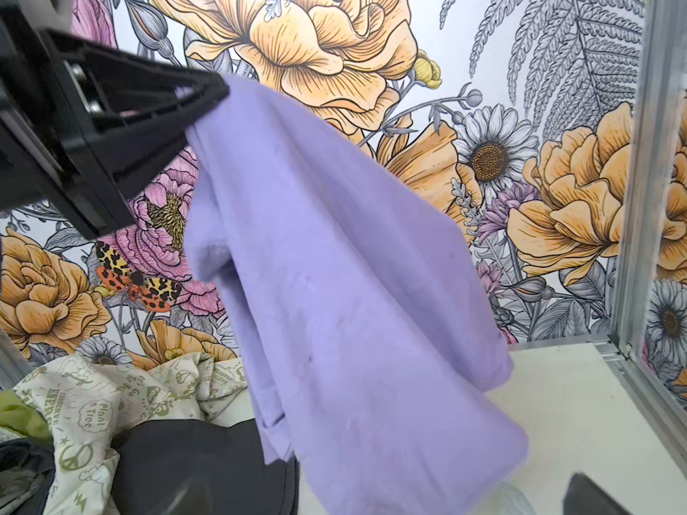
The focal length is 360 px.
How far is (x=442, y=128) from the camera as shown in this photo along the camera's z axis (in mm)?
510

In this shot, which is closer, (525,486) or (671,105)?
(525,486)

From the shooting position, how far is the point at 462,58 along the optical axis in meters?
0.48

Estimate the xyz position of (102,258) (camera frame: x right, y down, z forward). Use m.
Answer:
(-0.424, 0.005, 0.699)

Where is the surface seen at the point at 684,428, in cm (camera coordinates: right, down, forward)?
(47.0, 21.9, 41.8)

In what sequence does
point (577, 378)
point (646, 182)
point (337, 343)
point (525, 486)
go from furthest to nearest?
1. point (577, 378)
2. point (646, 182)
3. point (525, 486)
4. point (337, 343)

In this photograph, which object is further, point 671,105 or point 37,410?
point 37,410

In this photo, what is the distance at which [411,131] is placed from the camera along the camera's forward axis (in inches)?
20.49

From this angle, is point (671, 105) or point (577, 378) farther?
point (577, 378)

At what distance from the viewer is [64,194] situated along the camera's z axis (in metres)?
0.19

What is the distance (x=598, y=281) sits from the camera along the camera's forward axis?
0.55 metres

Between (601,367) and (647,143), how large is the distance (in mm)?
303

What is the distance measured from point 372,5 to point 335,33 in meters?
0.06

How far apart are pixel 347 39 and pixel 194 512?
0.53 m

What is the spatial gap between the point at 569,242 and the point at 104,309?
85.2cm

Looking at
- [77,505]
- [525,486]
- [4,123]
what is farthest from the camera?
[77,505]

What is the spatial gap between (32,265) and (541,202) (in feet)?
2.95

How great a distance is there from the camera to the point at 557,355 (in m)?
0.54

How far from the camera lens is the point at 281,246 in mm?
212

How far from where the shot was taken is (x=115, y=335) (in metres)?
0.77

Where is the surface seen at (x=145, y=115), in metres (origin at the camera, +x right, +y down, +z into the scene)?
(-0.096, -0.065, 0.196)

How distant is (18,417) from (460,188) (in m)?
0.67

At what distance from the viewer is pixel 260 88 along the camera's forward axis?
0.23 meters
